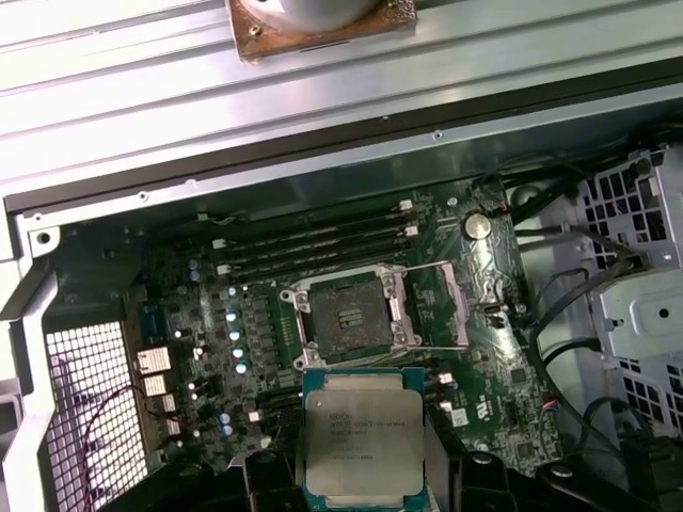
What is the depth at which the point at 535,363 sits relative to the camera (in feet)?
1.074

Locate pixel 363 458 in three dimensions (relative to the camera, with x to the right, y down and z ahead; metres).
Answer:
(0.009, 0.071, 0.151)

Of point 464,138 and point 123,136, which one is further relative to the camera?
point 123,136

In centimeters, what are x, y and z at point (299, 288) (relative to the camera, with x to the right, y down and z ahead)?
(-3.2, 2.2, 33.7)

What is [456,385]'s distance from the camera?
0.327 meters

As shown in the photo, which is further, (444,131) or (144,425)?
(144,425)

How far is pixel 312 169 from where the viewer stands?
0.192m

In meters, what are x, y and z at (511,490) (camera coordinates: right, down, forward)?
(0.044, 0.058, 0.106)

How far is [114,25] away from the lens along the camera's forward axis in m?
0.371

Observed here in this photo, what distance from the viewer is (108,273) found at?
10.23 inches

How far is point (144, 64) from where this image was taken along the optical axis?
369 mm

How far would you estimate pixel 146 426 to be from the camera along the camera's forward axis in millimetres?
306

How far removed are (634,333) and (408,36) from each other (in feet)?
0.950

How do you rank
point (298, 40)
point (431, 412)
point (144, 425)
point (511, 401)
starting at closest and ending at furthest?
point (431, 412) → point (144, 425) → point (511, 401) → point (298, 40)

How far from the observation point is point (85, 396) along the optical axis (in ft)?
0.816

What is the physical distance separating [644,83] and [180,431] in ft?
1.196

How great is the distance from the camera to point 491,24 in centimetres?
36.4

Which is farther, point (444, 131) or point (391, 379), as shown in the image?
point (444, 131)

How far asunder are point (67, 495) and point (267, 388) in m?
0.151

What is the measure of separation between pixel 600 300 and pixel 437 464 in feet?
0.605

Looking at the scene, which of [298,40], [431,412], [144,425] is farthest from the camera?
[298,40]

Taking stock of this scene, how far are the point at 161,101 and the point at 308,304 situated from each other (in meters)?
0.220

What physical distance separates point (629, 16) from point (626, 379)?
30.5 centimetres
